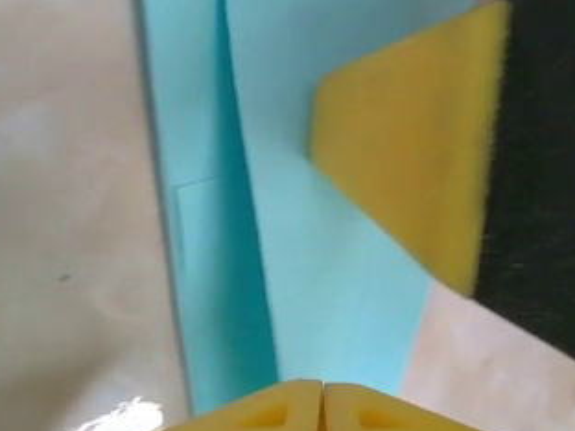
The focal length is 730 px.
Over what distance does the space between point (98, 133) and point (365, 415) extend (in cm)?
5.2

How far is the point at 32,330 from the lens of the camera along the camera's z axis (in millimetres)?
98

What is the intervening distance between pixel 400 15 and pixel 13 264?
9.2cm

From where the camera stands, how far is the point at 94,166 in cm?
10.2

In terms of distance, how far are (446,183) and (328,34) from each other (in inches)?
2.50

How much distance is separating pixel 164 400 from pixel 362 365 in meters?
0.045

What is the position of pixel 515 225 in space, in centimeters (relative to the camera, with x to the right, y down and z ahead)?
(2.3, 0.1, 7.2)

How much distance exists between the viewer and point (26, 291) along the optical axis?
0.317ft

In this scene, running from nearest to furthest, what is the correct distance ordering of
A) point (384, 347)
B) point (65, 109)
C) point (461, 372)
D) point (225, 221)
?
point (65, 109) → point (225, 221) → point (384, 347) → point (461, 372)

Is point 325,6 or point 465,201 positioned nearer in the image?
point 465,201

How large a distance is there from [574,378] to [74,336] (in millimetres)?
162

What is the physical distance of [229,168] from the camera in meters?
0.118

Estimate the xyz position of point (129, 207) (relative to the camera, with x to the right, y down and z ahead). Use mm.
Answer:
(-23, -1, 106)

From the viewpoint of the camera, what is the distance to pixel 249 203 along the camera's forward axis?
0.122m

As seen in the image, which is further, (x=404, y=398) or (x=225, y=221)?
(x=404, y=398)

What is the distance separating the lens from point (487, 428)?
0.180 metres

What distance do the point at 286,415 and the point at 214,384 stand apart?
0.039 metres

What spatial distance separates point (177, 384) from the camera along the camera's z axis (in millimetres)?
114

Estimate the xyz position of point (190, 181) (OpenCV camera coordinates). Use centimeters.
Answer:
(-1.5, -0.5, 11.3)

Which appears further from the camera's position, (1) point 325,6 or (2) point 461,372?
(2) point 461,372

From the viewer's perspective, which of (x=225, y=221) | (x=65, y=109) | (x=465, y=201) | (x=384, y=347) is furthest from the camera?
(x=384, y=347)

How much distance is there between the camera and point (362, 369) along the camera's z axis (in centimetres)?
14.4

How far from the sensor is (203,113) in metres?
0.114
